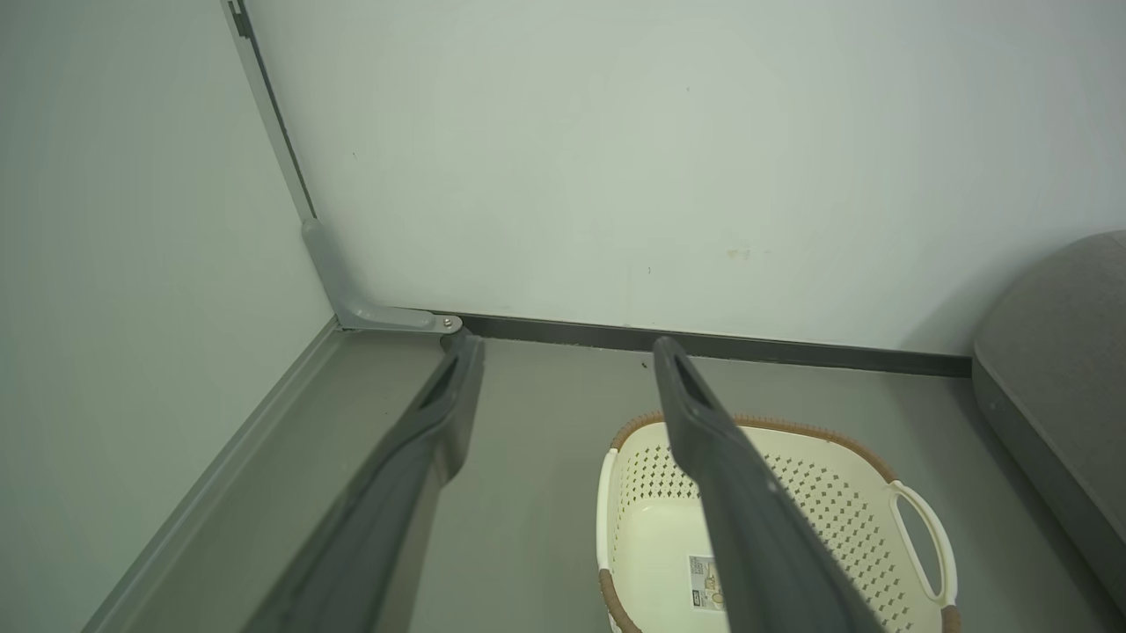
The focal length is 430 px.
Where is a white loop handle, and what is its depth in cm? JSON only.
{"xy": [947, 592], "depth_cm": 32.8}
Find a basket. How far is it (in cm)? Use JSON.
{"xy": [658, 578], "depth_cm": 46.9}
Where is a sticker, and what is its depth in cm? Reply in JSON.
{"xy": [698, 574], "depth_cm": 47.2}
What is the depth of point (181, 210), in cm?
42.9
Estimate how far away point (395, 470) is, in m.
0.072
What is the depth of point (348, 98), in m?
0.542
